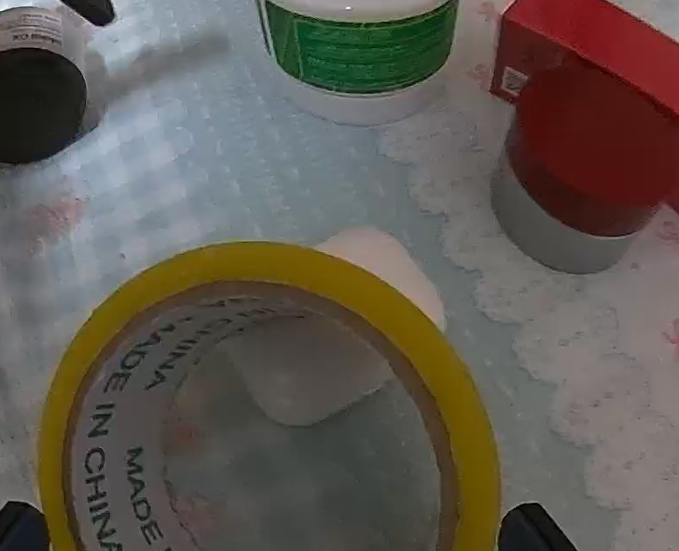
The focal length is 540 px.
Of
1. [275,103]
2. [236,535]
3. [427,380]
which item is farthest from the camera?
[275,103]

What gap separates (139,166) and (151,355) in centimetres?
9.3

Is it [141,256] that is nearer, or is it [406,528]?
[406,528]

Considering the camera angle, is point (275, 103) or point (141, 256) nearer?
point (141, 256)

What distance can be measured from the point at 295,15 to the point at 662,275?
0.143 m

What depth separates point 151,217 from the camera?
0.566 feet

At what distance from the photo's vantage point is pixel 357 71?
16.2 centimetres

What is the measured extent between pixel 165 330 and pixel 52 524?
0.054 m

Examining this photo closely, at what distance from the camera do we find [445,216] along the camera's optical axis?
0.552ft

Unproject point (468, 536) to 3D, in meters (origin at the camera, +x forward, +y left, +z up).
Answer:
(0.090, -0.026, -0.048)

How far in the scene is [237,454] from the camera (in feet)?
0.457

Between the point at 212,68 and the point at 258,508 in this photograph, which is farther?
the point at 212,68

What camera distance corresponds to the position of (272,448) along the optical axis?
0.140m

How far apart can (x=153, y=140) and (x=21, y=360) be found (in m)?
0.093

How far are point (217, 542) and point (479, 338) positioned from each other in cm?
9.5

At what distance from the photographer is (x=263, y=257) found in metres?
0.101

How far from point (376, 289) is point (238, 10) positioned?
0.179 m

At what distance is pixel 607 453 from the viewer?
13.5 centimetres

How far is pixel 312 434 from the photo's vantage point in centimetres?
14.2

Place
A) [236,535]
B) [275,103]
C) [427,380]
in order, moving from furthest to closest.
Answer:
[275,103], [236,535], [427,380]

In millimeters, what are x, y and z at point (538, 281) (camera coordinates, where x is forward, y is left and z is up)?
(158, -62, 0)

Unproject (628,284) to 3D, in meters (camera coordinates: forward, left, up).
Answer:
(0.156, -0.095, 0.000)

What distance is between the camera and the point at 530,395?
0.143m
